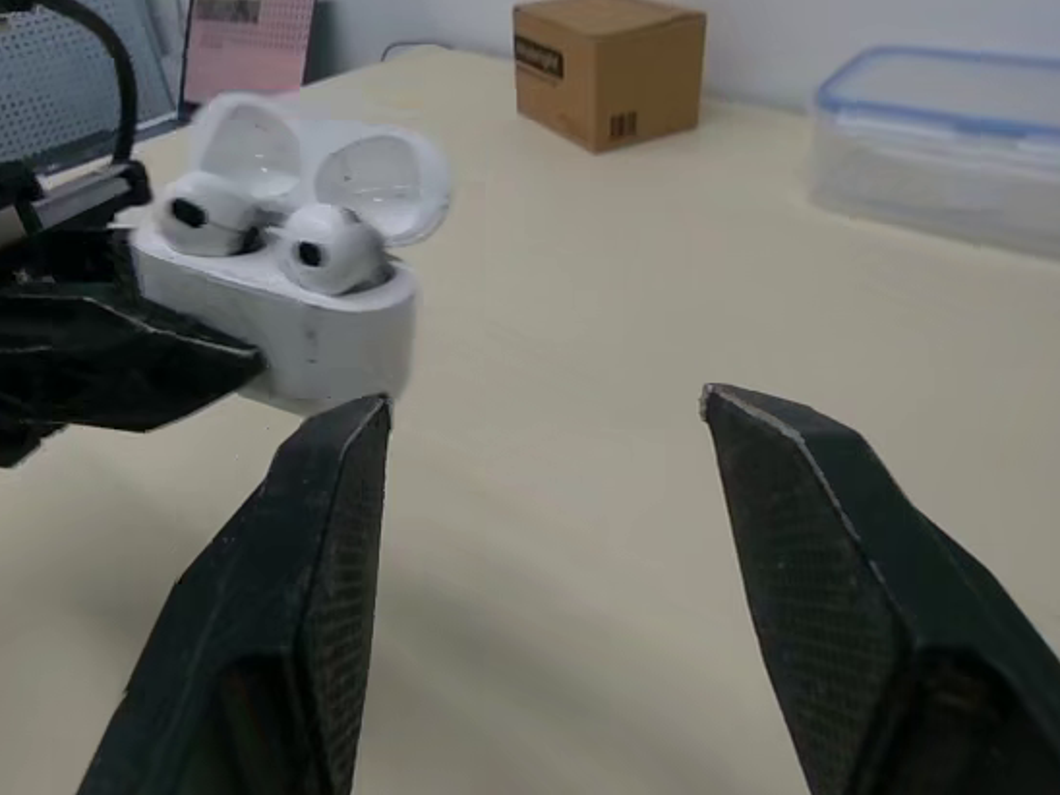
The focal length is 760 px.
Question: Does the earbud at column 333, row 254 have a width larger than 4 centimeters?
Answer: no

